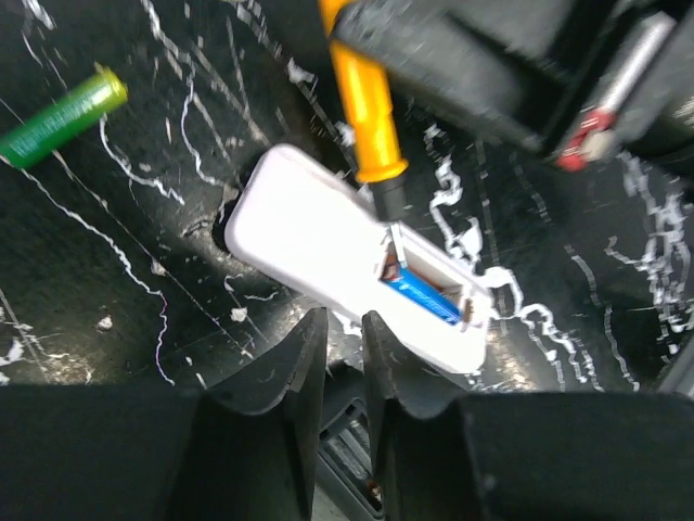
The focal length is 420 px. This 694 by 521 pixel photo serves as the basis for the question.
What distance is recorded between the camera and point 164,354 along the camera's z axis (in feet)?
0.537

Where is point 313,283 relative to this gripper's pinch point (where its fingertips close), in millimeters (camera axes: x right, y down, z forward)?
(-12, -12, 17)

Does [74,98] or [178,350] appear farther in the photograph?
[178,350]

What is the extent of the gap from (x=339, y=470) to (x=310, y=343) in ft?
0.347

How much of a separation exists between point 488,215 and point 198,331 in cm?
15.7

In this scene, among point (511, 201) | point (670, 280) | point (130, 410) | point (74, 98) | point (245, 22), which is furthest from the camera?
point (670, 280)

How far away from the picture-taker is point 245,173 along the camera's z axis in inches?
6.72

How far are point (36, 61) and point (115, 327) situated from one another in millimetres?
93

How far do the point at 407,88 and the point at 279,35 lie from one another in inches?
2.44

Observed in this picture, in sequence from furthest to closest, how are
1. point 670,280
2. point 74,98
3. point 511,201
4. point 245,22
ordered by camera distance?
point 670,280 → point 511,201 → point 245,22 → point 74,98

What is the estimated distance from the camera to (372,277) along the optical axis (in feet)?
0.575

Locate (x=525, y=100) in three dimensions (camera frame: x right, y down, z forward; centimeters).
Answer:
(6.3, -5.9, 15.1)

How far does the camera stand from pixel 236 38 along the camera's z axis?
0.164m

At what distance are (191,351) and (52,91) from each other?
103 millimetres

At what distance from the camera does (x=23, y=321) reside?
0.143 m

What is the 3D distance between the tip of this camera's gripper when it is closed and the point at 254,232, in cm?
4.6

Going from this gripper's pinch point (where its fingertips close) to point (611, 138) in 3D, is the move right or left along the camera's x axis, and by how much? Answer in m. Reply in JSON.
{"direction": "right", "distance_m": 0.088}

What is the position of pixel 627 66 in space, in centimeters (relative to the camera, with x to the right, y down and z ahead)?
(8.7, -6.2, 13.1)

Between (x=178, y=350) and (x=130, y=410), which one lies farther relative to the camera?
(x=178, y=350)

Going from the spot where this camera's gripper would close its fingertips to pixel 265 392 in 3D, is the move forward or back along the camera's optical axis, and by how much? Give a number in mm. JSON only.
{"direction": "back", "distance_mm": 74}

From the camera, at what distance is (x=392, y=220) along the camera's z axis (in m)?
0.171

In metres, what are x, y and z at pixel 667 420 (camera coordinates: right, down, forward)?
(0.025, 0.012, 0.033)

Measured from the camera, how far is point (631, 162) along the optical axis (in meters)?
0.276

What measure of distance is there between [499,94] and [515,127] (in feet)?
0.047

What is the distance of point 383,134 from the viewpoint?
6.15 inches

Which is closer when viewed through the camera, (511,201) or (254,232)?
(254,232)

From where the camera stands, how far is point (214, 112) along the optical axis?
16.3cm
